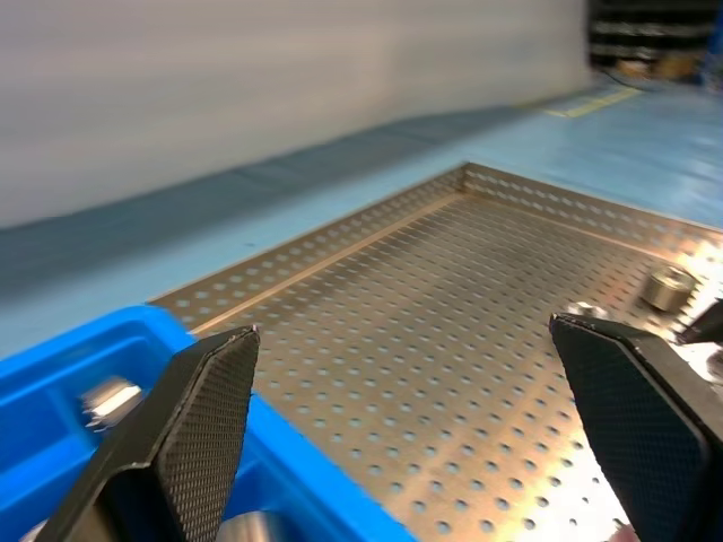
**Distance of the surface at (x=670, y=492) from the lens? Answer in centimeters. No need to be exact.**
roughly 7 cm

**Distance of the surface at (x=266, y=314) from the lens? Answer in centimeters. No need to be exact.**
roughly 34 cm

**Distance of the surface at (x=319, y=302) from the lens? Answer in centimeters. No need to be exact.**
roughly 36 cm

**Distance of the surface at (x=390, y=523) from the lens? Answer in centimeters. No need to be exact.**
roughly 16 cm

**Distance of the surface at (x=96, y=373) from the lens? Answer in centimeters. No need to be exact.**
roughly 24 cm

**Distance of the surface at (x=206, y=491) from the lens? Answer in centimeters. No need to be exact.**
roughly 7 cm

